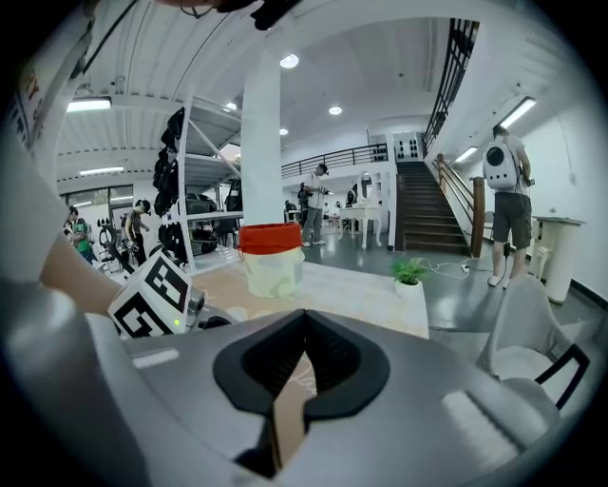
How far into the scene is point (276, 114), counting from the camera?
1: 0.99 m
2: 1.46 m
Answer:
1
How far into the scene is point (425, 192), counting from the camera?
1: 5.48 m
2: 0.98 m
3: 3.09 m
4: 1.74 m
Answer:
3
How far into the scene is point (377, 244), counting from the camera?
1: 3.92 m
2: 2.76 m
Answer:
2
How far into the scene is point (416, 204), counting from the camera?
1: 0.60 m
2: 2.89 m
3: 6.31 m
4: 1.32 m
Answer:
2
How far into the scene is point (288, 156), counting from the camera?
1: 19.83 m
2: 11.46 m
3: 34.31 m
4: 6.62 m
Answer:
4
How far into the scene is point (214, 169), counting from the camera?
1: 1.10 m
2: 1.72 m
3: 0.70 m
Answer:
1
How far does point (417, 282) sit from point (377, 244)?
1: 1.94 m
2: 2.72 m
Answer:
2
How long would a straight line from point (425, 192) to point (214, 169) be?
1: 4.49 m
2: 2.55 m
Answer:
1
